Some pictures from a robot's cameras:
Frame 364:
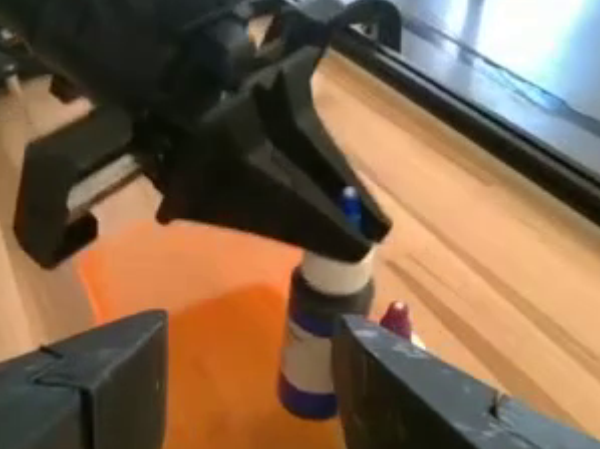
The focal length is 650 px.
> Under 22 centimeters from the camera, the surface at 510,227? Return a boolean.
False
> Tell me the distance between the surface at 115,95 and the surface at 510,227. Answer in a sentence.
The real-world distance between the surface at 115,95 and the surface at 510,227 is approximately 30.9 centimeters.
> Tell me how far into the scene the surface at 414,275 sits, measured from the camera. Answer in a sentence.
The estimated depth of the surface at 414,275 from the camera is 42.6 centimeters.
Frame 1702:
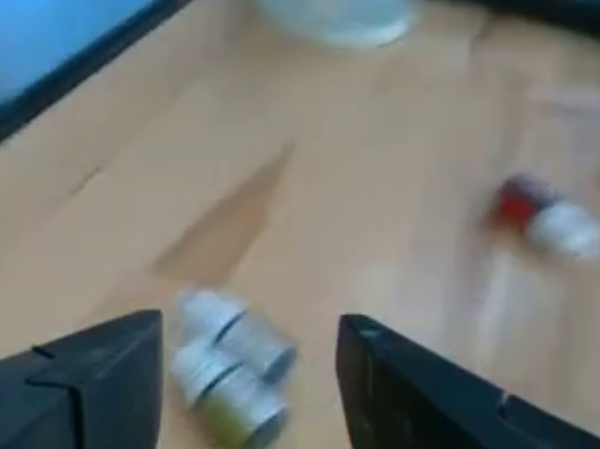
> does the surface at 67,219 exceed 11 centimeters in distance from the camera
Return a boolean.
True
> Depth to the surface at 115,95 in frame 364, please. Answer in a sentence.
The camera is separated from the surface at 115,95 in frame 364 by 23.9 centimeters.
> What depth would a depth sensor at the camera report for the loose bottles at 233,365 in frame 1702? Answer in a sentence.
The loose bottles at 233,365 in frame 1702 lies at roughly 21.2 centimeters from the camera.
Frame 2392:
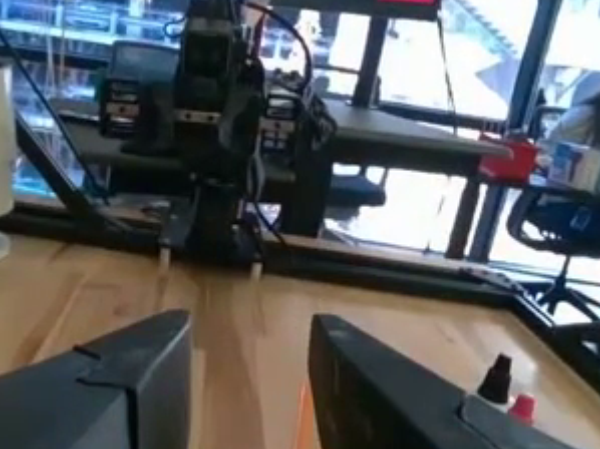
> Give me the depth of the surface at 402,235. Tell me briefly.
The depth of the surface at 402,235 is 346.7 centimeters.
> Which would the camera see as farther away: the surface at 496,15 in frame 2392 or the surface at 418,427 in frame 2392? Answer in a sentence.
As for the surface at 496,15 in frame 2392 and the surface at 418,427 in frame 2392, the farther away is the surface at 496,15 in frame 2392.
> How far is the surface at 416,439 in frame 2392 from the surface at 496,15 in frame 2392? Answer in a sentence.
Taking depth into account, the surface at 416,439 in frame 2392 and the surface at 496,15 in frame 2392 are 383.7 centimeters apart.
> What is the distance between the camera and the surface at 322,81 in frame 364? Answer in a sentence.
The picture puts the surface at 322,81 in frame 364 at a depth of 62.4 centimeters.
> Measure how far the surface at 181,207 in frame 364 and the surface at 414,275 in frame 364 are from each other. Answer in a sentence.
The surface at 181,207 in frame 364 and the surface at 414,275 in frame 364 are 22.2 centimeters apart.
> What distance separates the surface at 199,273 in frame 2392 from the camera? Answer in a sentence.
The surface at 199,273 in frame 2392 lies at roughly 72.5 centimeters from the camera.
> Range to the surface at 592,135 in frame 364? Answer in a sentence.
Relative to the camera, the surface at 592,135 in frame 364 sits at a depth of 210.8 centimeters.
